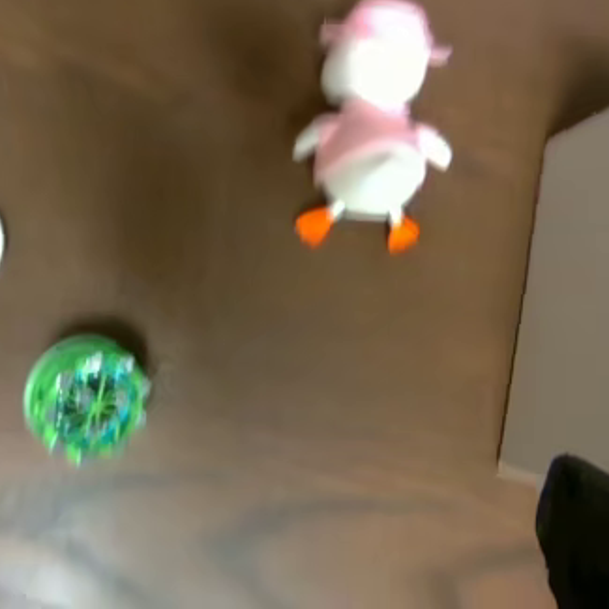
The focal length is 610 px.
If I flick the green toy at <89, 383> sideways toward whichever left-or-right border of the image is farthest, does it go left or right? right
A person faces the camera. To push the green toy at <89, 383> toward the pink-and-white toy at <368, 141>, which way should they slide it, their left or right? left
